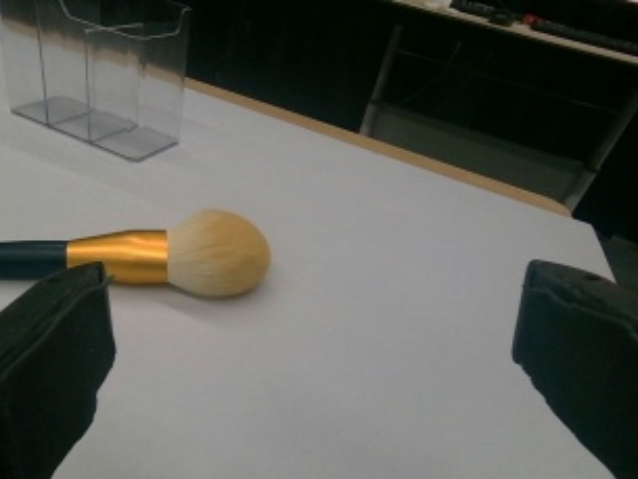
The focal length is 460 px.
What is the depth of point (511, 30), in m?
1.031
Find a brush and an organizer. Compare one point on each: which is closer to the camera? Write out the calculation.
Brush: at (143, 256), depth ~ 21.6 cm
Organizer: at (95, 72), depth ~ 30.7 cm
Compare the depths: 21.6 < 30.7
Closer to the camera: brush
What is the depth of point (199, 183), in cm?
32.8
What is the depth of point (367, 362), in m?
0.214
